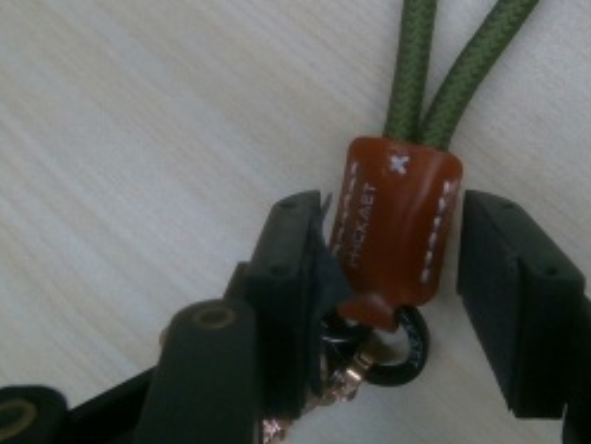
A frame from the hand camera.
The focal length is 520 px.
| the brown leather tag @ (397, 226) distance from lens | 11.1 cm |
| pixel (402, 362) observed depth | 12.8 cm |
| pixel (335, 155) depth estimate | 12.5 cm |
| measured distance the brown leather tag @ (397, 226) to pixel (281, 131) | 3.8 cm |
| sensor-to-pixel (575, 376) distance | 7.0 cm |
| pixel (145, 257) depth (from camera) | 14.2 cm |
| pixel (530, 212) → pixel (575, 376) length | 5.4 cm |
